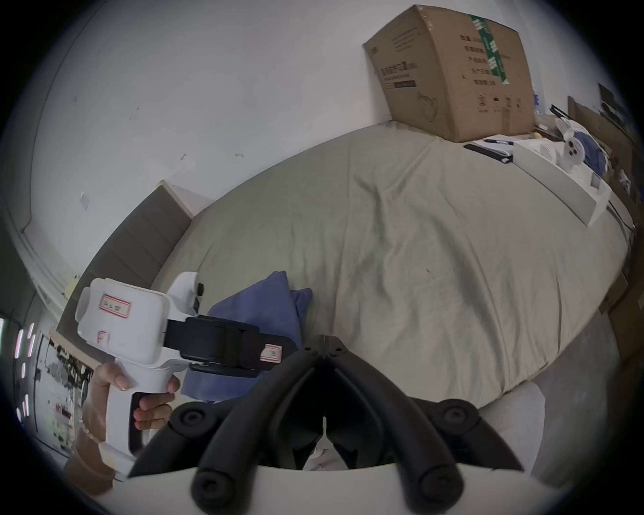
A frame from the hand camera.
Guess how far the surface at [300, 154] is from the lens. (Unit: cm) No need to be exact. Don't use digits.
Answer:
ninety-seven centimetres
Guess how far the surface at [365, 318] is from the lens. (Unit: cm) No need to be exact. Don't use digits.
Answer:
twenty-four centimetres
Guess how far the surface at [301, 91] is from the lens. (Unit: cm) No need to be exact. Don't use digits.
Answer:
seventy-seven centimetres
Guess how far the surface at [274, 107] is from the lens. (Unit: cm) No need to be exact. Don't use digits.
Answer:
eighty-one centimetres
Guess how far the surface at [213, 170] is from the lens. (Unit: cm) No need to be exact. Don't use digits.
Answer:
one hundred two centimetres
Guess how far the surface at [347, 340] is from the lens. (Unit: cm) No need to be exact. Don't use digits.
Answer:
twenty-three centimetres
